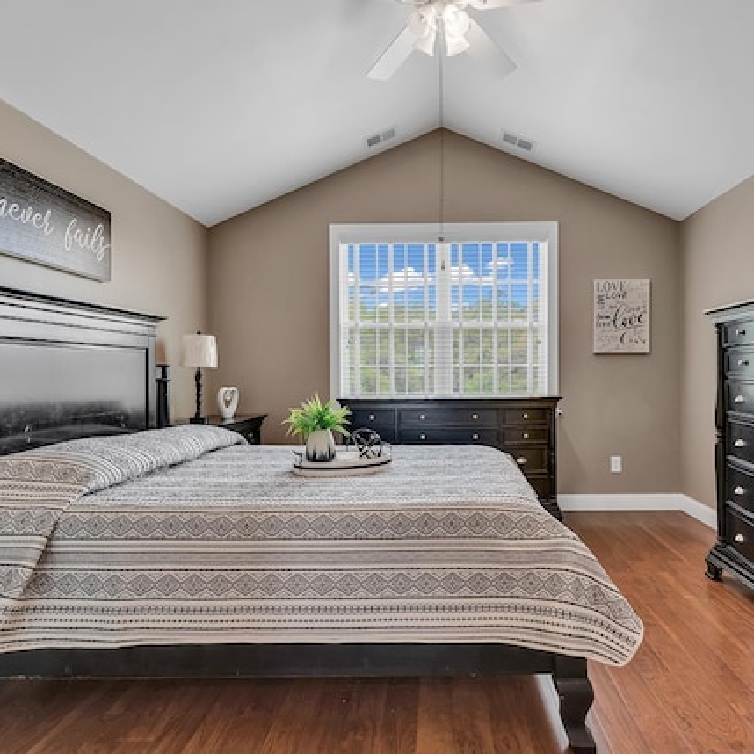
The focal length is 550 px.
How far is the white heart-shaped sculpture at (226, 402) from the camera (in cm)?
413.7
